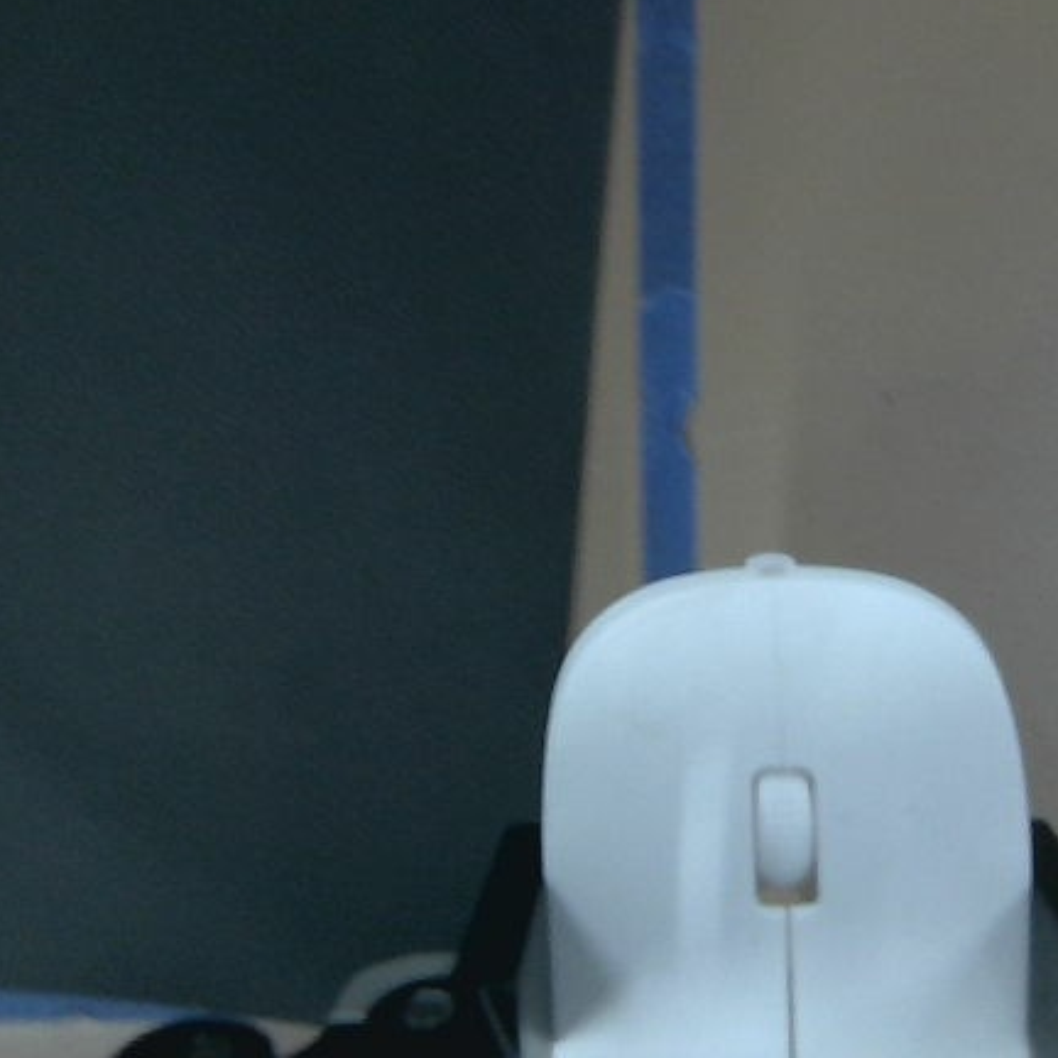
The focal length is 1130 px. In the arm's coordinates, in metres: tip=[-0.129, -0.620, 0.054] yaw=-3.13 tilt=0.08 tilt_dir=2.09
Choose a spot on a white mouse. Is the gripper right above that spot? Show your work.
White mouse: pixel (787, 806)
Going straight down, the gripper lands at: (777, 888)
Offset right in the image: about -0.002 m
Offset up in the image: about 0.023 m
Image right, in the arm's axes = (cos(yaw), sin(yaw)) = (cos(-3.13), sin(-3.13)) = (-1.000, -0.012)
Image up, in the arm's axes = (-sin(yaw), cos(yaw)) = (0.012, -1.000)
Move = offset right * image right + offset up * image up = -0.002 * (-1.000, -0.012) + 0.023 * (0.012, -1.000) = (0.002, -0.023) m
New position = tip + move = (-0.129, -0.620) + (0.002, -0.023) = (-0.127, -0.643) m
Distance to move = sqrt(0.002^2 + (-0.023)^2) = 0.023 m
Lined up (within 0.02 m)? 0.023 >= 0.02, so no
